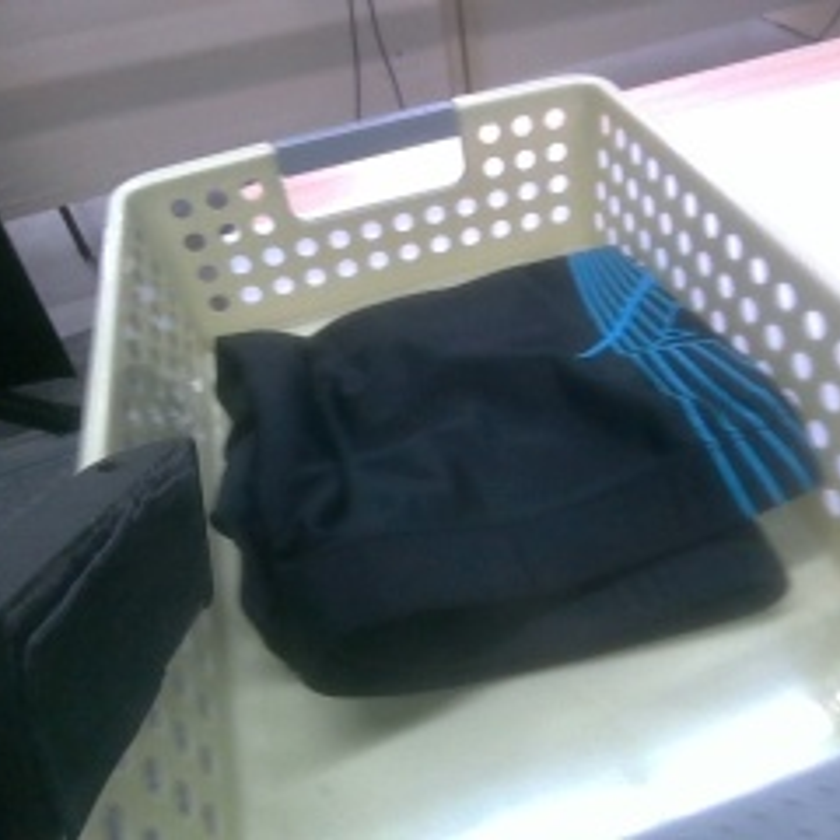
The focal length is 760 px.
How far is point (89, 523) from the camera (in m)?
0.073
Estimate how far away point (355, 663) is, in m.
0.206
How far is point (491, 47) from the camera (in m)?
1.472
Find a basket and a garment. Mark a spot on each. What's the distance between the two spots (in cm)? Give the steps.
Basket: at (607, 743), depth ≈ 20.6 cm
Garment: at (512, 453), depth ≈ 24.4 cm
Offset in the image plane ≈ 8.1 cm
Depth offset = 24.4 - 20.6 = 3.8 cm
Straight-line distance = sqrt(offset in the image plane^2 + depth offset^2) = sqrt(8.1^2 + 3.8^2) = 8.9 cm
